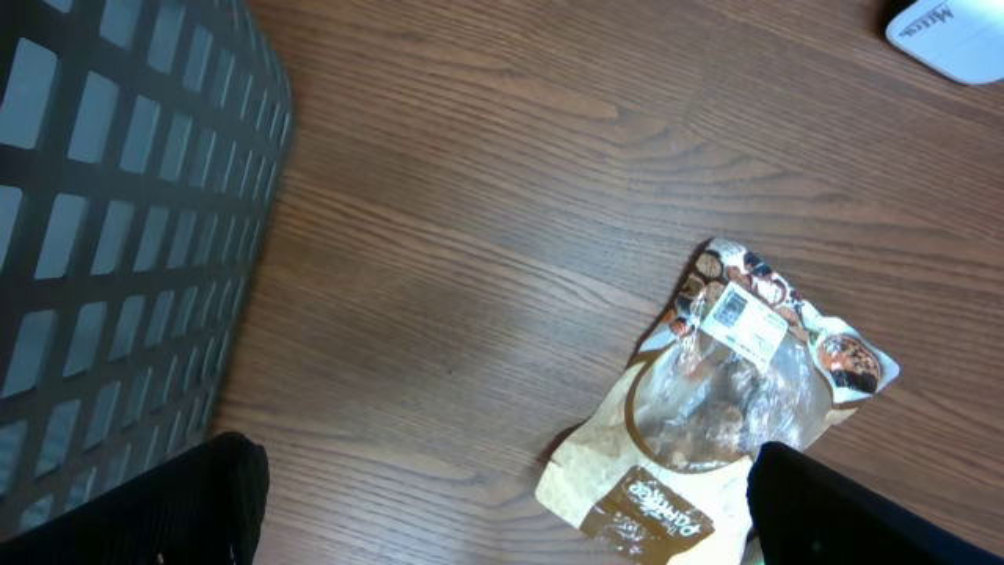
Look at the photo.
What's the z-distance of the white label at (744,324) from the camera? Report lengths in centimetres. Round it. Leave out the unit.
35
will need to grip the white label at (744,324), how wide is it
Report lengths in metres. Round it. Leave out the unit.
0.05
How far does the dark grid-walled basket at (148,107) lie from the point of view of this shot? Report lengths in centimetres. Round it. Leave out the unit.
18
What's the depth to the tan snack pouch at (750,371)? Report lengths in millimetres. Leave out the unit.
344
